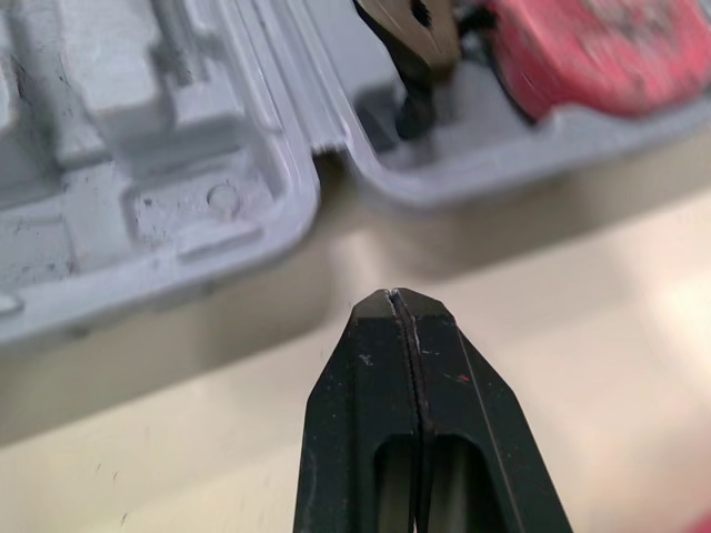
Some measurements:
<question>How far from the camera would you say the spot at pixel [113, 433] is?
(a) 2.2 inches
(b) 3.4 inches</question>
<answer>(b)</answer>
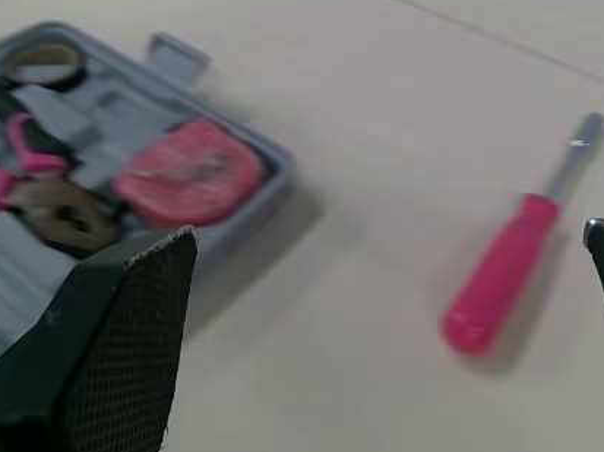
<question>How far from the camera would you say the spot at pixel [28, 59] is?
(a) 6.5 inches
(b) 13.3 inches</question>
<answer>(b)</answer>
